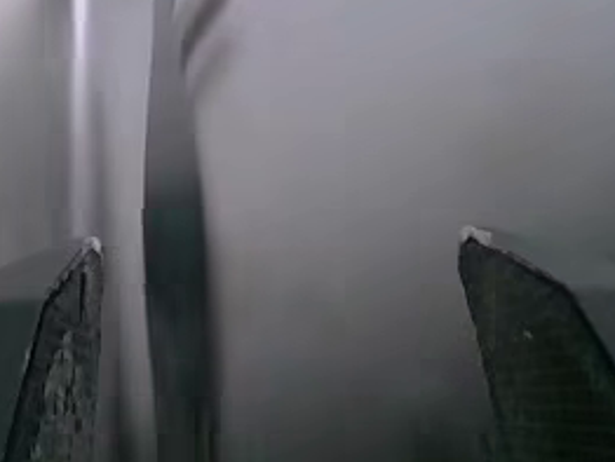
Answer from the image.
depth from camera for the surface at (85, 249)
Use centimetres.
8.8
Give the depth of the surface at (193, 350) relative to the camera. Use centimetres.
11.0
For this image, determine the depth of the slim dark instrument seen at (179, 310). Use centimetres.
11.2
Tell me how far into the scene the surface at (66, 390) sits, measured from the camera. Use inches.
3.1
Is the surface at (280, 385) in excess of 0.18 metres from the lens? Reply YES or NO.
NO
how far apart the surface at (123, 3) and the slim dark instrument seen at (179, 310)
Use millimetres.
52
